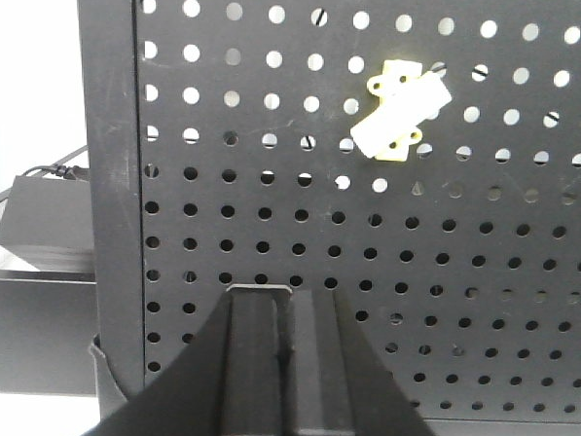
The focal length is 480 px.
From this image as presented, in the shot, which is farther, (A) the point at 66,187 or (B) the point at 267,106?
(A) the point at 66,187

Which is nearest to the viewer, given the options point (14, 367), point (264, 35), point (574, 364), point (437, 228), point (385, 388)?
point (385, 388)

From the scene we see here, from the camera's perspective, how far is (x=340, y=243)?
20.4 cm

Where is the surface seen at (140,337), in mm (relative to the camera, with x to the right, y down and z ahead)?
(-68, 54, 219)

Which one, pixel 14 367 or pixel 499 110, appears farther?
pixel 14 367

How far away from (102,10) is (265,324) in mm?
136

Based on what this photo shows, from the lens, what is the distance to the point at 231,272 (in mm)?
209

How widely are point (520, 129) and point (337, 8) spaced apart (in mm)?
85

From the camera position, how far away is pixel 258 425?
0.072m

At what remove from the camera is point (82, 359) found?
10.14 inches

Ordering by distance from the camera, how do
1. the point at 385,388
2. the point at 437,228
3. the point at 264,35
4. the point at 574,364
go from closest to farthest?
the point at 385,388, the point at 264,35, the point at 437,228, the point at 574,364

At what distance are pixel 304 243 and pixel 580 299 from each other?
12.6 cm

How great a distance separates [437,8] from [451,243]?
0.308 feet

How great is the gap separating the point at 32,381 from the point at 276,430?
0.787ft

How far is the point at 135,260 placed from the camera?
205 mm

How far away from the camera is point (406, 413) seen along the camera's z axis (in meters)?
0.072

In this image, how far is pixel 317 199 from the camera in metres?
0.198

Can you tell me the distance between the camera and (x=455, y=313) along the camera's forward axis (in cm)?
21.8

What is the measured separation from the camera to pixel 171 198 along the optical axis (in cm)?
19.6

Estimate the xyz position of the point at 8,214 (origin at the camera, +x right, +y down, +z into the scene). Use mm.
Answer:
(-147, -2, 249)

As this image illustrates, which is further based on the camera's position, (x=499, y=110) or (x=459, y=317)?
(x=459, y=317)

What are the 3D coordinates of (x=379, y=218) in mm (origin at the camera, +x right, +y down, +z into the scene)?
(38, 0, 205)

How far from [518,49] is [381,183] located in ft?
0.231
